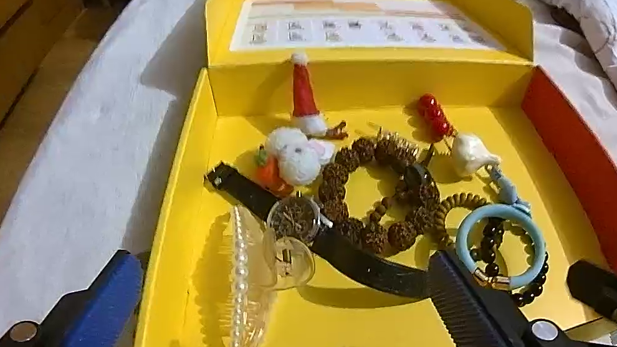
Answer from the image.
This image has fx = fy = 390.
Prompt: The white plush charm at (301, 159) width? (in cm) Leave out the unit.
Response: 4.5

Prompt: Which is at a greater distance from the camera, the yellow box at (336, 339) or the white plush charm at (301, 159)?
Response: white plush charm

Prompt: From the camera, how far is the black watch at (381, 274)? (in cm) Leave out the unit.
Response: 20.1

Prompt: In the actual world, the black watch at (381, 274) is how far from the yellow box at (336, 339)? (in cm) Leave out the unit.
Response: 4.9

